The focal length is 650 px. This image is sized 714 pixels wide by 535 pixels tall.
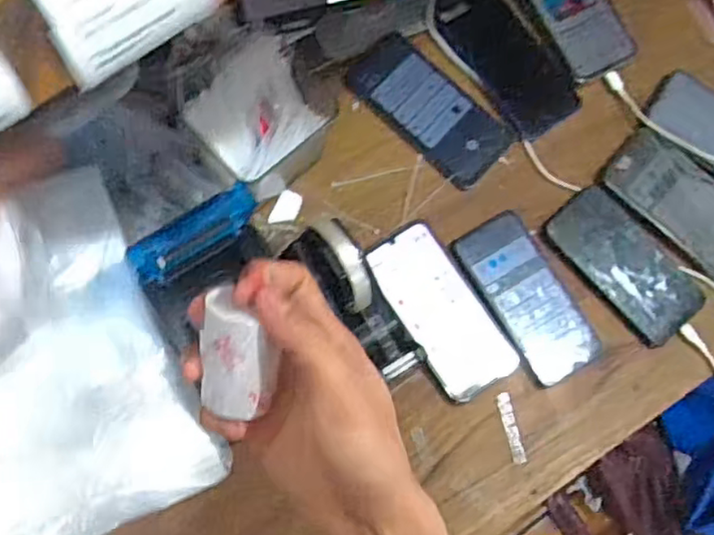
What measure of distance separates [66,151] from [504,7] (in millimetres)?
446

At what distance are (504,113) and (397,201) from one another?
0.484 ft

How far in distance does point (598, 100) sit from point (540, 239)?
15.5 cm

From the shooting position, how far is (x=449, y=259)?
0.642 meters

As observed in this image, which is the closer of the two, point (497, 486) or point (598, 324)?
point (497, 486)

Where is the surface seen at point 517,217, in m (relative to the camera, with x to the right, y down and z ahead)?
(0.149, -0.042, 0.664)

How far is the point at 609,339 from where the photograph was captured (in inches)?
25.75

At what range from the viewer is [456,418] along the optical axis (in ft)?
1.954

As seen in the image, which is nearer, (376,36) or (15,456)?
(15,456)

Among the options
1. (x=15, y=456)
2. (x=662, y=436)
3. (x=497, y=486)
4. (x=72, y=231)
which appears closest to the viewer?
(x=15, y=456)

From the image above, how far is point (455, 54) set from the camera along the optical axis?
70.8cm

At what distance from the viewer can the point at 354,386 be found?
0.292 metres

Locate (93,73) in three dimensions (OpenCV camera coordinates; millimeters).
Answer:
(-95, -68, 236)

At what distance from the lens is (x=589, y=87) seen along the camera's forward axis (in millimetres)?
717

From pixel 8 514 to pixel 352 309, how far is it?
32.5 centimetres

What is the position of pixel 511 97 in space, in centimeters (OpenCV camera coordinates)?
(14.6, -16.0, 70.2)

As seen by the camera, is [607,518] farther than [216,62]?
Yes

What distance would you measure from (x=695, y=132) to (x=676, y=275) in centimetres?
15.9

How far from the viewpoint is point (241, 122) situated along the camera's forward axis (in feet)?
1.988

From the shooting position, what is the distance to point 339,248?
527 millimetres

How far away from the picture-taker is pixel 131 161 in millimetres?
586

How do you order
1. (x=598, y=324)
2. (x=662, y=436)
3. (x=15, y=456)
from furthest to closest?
(x=662, y=436) → (x=598, y=324) → (x=15, y=456)

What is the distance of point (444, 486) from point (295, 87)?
1.269 feet
